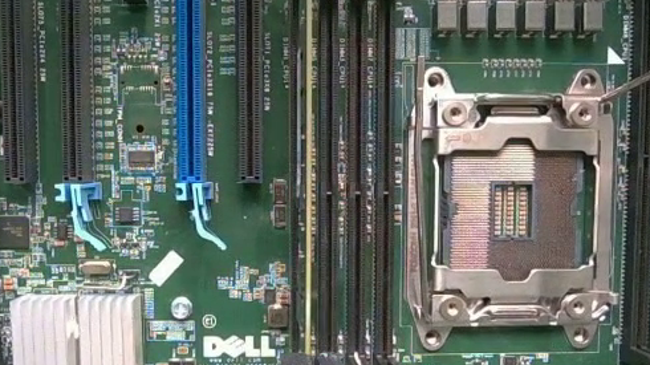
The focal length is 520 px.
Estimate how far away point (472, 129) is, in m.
0.19
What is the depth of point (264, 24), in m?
0.19
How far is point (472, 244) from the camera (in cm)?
19.0
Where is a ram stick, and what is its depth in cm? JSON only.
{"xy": [308, 151], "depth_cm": 18.5}
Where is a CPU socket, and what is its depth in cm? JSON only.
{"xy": [511, 210], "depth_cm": 19.0}
